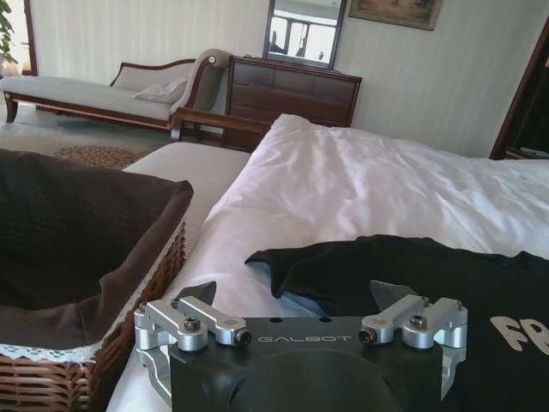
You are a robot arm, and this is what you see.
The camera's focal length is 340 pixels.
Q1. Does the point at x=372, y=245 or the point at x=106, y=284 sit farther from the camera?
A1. point at x=372, y=245

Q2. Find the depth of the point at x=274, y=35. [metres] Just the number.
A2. 3.11

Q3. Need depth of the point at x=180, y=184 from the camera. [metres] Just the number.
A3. 0.49

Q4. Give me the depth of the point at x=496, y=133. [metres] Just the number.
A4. 3.35

